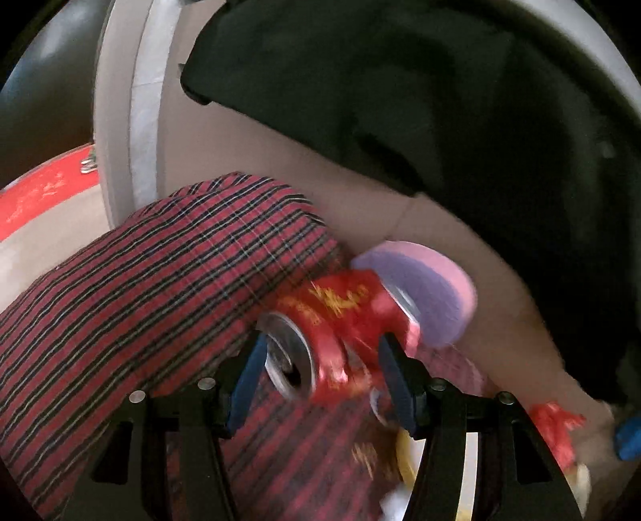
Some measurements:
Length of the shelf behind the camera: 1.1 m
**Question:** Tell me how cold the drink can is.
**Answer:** Can't tell from the photo.

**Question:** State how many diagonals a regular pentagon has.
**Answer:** A regular pentagon has five diagonals.

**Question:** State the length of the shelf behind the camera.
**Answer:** 1.1 m

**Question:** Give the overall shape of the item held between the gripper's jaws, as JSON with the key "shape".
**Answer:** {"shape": "cylinder"}

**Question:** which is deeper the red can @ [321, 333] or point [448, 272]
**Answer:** point [448, 272]

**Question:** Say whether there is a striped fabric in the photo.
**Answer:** Yes, there is a striped fabric on the left side.

